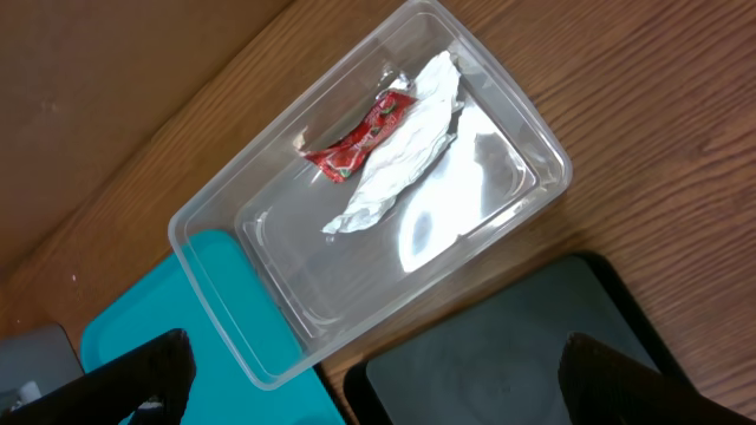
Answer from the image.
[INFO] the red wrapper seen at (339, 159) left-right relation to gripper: Left
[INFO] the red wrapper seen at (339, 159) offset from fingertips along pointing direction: 30.6 centimetres
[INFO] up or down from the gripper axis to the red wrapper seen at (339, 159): Down
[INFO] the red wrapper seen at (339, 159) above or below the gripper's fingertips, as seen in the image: Above
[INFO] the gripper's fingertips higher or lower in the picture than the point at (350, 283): Lower
